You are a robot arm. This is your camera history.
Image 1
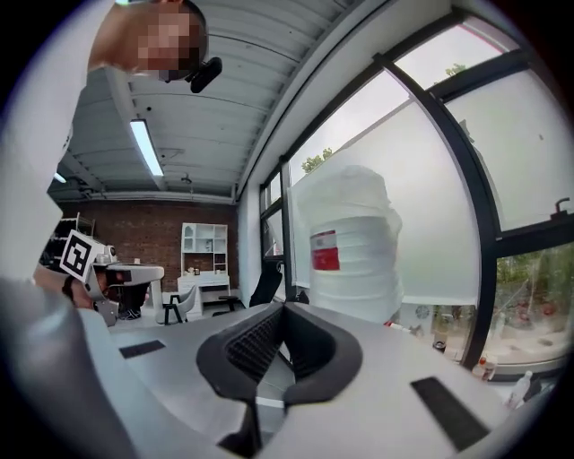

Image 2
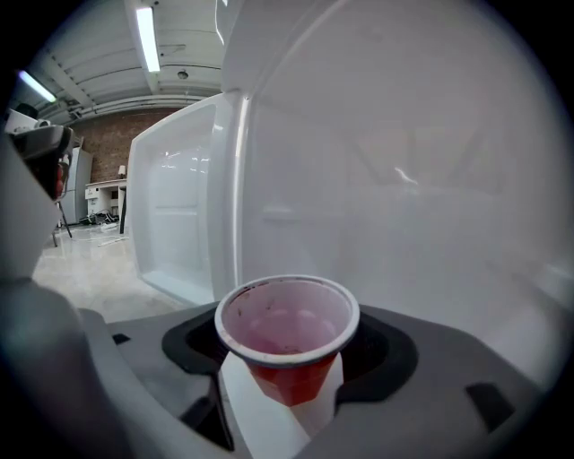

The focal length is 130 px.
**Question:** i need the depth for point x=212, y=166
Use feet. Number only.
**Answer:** 0.5

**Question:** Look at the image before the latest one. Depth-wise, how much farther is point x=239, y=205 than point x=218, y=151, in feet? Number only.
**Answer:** 4.3

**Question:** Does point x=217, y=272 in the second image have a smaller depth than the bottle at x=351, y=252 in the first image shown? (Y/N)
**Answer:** Y

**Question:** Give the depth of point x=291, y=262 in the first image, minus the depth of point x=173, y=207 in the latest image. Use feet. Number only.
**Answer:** 4.7

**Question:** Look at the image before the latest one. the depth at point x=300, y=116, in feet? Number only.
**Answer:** 4.0

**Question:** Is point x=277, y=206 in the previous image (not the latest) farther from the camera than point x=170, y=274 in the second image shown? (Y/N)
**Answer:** Y

